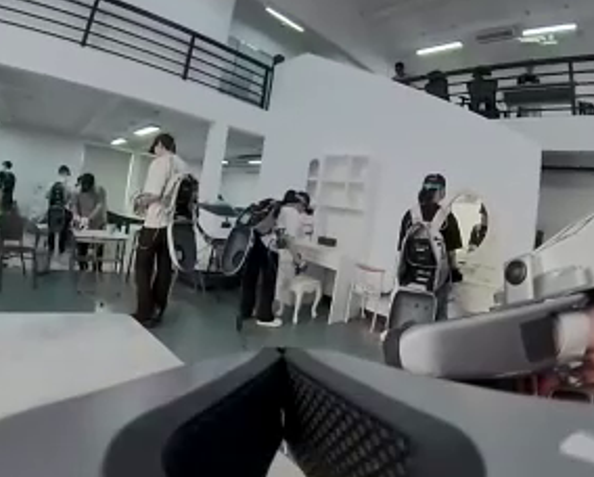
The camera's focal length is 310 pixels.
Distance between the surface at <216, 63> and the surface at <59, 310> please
3.95 meters
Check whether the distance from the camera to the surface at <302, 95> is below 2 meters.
no
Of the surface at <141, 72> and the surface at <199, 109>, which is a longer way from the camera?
the surface at <199, 109>
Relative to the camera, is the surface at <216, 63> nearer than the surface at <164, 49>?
no
